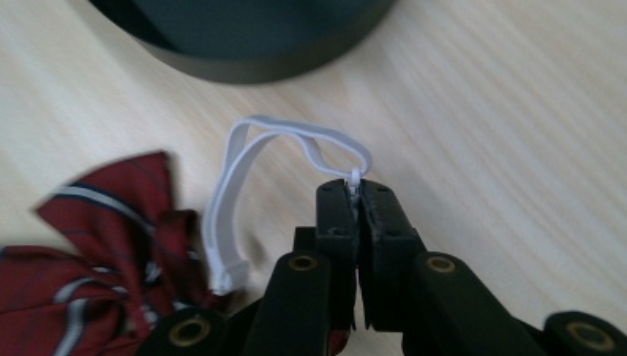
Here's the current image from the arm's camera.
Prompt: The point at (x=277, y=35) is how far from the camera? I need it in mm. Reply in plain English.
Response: Relative to the camera, the point at (x=277, y=35) sits at a depth of 156 mm.

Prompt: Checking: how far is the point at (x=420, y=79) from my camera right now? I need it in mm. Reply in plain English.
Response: The range from the camera to the point at (x=420, y=79) is 153 mm.

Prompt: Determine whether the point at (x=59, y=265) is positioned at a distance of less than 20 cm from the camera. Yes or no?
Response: Yes

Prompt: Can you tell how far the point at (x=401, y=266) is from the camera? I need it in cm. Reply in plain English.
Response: From the lens, the point at (x=401, y=266) is about 7.4 cm away.

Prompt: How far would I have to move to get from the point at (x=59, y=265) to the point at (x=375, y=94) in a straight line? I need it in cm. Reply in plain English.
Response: The 3D distance between the point at (x=59, y=265) and the point at (x=375, y=94) comes to 15.6 cm.

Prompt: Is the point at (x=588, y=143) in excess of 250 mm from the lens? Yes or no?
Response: No

